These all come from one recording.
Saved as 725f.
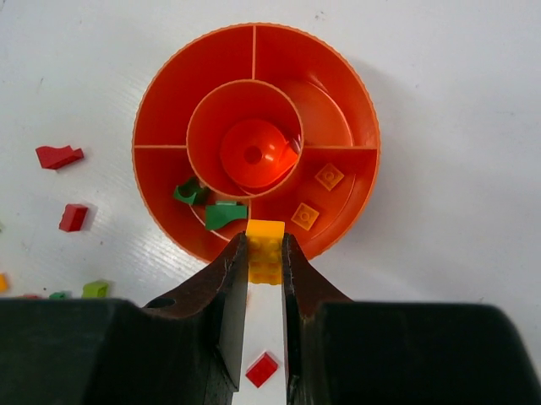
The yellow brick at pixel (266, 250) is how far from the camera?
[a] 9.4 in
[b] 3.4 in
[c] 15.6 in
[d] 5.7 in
[d]
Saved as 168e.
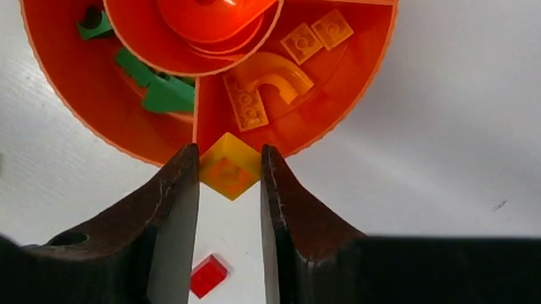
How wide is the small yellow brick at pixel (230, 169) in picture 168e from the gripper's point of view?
0.8 in
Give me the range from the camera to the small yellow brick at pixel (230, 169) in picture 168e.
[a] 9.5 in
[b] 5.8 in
[b]
